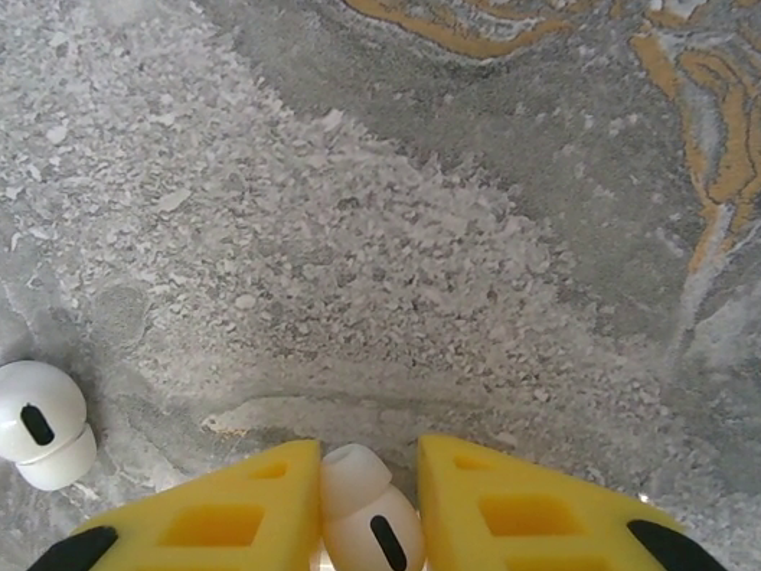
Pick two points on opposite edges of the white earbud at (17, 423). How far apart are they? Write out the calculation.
Actual span ≈ 1.6 cm
Edge pixels: (7, 459), (36, 363)
Apparent span = √((36 − 7)² + (459 − 363)²) = 100 px
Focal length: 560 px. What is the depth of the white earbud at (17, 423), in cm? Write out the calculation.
Depth = focal length × actual span ÷ apparent span = 560 × 1.6 ÷ 100 = 9.0 cm
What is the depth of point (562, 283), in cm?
8.6
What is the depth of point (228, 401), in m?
0.098
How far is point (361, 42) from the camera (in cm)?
8.4
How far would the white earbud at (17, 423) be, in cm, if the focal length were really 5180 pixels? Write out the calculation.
Depth = focal length × actual span ÷ apparent span = 5180 × 1.6 ÷ 100 = 82.9 cm
